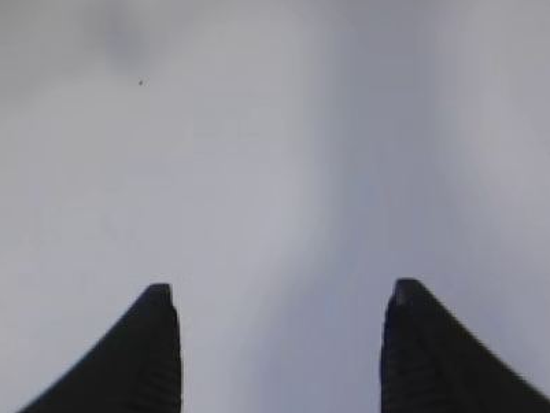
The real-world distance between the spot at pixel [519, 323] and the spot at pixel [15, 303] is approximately 8.5 inches.
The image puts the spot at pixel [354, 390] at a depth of 11.8 inches.
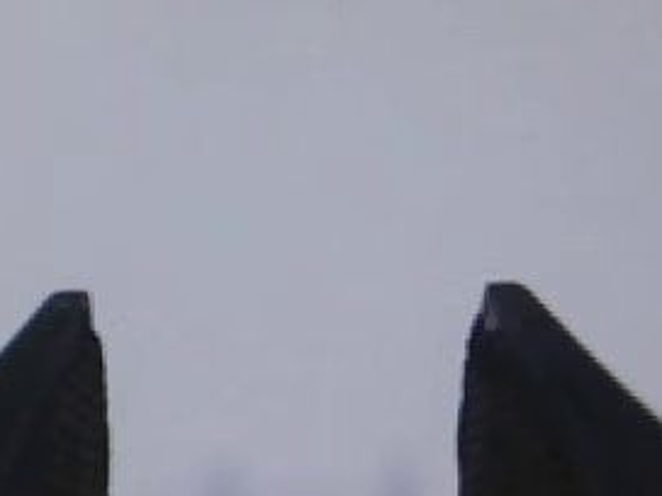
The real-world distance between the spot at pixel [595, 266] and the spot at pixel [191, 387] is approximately 5.2 inches.
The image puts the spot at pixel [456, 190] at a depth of 15.6 inches.
